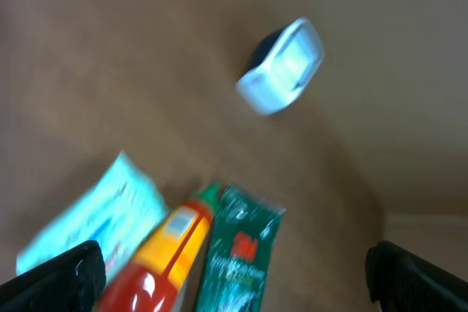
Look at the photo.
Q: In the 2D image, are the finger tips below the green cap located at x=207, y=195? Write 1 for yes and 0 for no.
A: 1
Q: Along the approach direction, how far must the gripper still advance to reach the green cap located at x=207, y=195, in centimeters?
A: 22
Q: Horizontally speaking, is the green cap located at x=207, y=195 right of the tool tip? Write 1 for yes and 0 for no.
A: 0
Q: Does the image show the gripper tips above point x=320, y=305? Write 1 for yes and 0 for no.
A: 1
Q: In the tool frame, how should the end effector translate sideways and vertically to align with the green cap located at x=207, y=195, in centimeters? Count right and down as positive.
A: -4, 12
